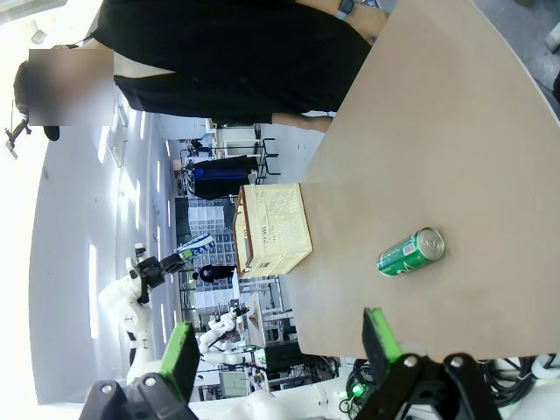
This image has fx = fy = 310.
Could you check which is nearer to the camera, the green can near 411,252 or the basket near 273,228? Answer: Should be the green can.
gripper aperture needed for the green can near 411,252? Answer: It measures about 4.9 centimetres.
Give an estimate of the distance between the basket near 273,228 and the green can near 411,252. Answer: ~60.8 centimetres
